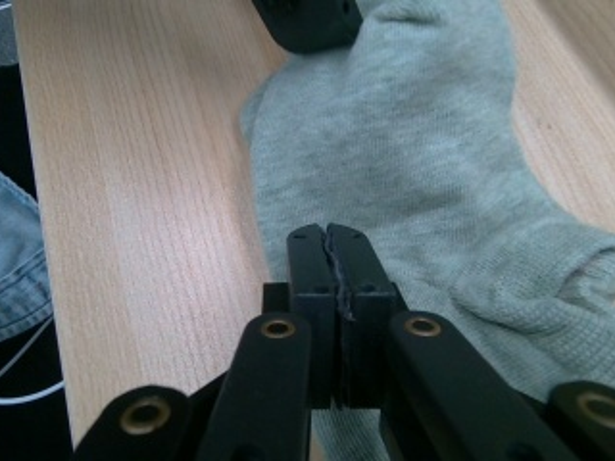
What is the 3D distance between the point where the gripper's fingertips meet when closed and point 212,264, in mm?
31

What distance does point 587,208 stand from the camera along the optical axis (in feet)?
0.380

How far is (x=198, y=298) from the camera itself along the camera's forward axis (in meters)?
0.114

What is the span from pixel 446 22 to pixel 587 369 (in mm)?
93

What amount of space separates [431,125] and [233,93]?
0.063 metres

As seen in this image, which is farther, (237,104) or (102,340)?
(237,104)

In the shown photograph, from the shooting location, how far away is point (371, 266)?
7.0 centimetres

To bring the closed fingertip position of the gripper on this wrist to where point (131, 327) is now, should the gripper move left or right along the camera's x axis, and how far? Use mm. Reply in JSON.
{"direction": "left", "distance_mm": 52}

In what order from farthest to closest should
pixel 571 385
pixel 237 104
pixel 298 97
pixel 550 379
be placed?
pixel 237 104, pixel 298 97, pixel 550 379, pixel 571 385

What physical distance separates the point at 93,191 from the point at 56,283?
0.029 metres

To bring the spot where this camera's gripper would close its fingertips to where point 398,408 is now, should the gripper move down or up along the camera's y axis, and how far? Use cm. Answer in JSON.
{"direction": "down", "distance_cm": 1.9}

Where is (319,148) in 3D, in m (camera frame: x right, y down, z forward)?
(0.003, -0.020, 0.104)

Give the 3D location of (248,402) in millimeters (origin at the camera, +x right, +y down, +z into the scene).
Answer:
(-6, 19, 45)

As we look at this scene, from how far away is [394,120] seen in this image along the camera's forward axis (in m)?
0.109

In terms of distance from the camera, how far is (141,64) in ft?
0.457

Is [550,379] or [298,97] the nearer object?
[550,379]

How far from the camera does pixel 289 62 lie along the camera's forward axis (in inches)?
5.06

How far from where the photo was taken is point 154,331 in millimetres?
112

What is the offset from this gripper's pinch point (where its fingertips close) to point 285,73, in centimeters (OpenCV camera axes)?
(-1.0, -5.2, 1.0)

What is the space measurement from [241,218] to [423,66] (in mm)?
64

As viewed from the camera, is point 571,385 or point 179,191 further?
point 179,191

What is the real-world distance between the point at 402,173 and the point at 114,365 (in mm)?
90

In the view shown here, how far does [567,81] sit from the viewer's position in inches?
5.04

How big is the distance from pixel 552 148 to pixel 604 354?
0.204 ft

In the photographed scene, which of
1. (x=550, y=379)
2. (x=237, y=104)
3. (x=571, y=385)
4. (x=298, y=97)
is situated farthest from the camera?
(x=237, y=104)

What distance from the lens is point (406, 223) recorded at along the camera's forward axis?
10.1cm

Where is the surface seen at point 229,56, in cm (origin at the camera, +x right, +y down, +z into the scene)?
(-2.6, -5.8, 13.8)
